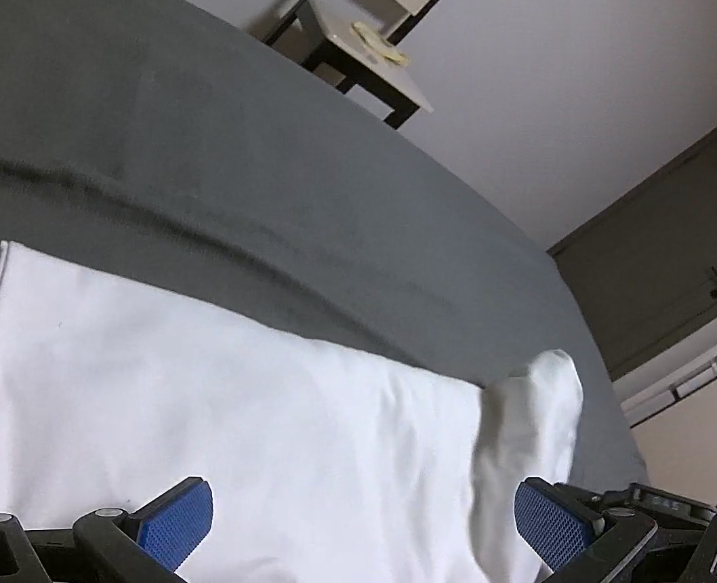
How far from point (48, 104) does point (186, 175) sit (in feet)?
0.340

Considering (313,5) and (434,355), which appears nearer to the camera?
(434,355)

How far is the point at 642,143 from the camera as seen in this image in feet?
7.967

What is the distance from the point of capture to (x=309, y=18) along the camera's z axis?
1.351m

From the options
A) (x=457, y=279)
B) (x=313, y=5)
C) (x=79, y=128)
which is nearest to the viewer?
(x=79, y=128)

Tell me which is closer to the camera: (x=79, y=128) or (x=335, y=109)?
(x=79, y=128)

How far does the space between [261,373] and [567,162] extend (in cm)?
257.9

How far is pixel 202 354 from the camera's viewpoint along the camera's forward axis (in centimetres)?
22.1

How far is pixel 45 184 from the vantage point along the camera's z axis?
0.220 m

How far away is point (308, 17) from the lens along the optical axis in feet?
4.432

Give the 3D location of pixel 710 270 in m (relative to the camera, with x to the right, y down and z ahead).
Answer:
(1.900, -0.183, 2.276)

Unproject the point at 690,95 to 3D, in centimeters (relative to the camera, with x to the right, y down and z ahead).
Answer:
(178.0, -113.6, 218.4)

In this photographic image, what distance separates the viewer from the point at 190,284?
261 mm

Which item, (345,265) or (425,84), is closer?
(345,265)

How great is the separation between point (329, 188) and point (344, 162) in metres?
0.070

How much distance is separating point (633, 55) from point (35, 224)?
8.258 ft

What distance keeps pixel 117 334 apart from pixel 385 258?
273 millimetres

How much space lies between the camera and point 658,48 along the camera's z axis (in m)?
1.924

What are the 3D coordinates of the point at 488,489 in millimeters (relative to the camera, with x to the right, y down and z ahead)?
(89, 133, 320)

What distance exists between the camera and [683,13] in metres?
1.762

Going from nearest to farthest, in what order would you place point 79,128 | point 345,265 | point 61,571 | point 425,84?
point 61,571
point 79,128
point 345,265
point 425,84

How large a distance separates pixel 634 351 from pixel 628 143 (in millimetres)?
1138

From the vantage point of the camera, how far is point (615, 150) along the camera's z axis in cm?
244.0
